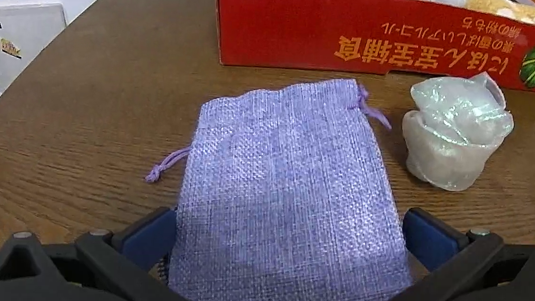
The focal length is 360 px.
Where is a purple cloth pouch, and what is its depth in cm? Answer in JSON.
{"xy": [287, 186], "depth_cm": 14.8}
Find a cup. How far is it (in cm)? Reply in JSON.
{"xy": [457, 134], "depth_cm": 16.6}
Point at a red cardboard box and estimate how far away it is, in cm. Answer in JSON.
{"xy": [388, 43], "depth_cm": 25.0}
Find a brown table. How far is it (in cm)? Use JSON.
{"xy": [78, 110], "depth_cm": 22.1}
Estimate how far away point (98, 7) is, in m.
0.344
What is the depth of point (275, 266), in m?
0.124
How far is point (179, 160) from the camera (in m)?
0.197
